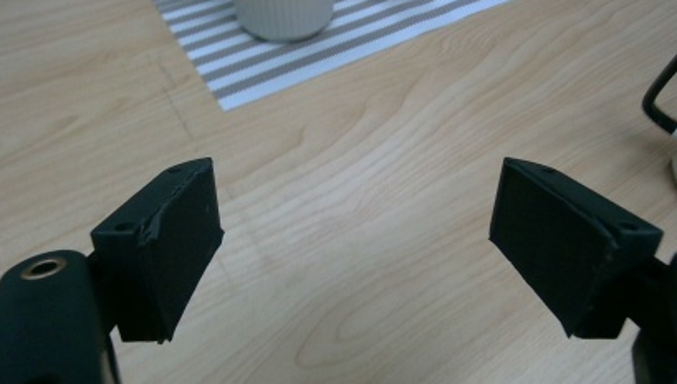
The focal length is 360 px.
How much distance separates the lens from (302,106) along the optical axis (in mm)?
261

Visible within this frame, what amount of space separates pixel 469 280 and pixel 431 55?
0.638 ft

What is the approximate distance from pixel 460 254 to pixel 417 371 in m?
0.066

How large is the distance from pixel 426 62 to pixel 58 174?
0.903 ft

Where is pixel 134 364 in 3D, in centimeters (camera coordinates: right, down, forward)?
(-9.4, 8.0, 16.3)

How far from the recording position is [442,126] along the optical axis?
0.253 metres

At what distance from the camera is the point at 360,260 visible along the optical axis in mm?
195

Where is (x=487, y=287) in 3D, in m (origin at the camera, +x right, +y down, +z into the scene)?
(0.078, 0.050, 0.188)

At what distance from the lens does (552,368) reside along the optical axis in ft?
0.545

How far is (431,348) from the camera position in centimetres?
17.0

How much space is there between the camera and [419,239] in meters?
0.202

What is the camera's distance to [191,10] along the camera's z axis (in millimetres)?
332

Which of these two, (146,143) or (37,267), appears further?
(146,143)

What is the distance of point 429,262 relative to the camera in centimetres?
19.5

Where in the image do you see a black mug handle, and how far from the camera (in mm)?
(649, 101), 219 mm

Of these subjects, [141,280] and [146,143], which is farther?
[146,143]

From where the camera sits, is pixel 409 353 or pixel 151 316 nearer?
pixel 151 316

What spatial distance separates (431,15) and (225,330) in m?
0.314
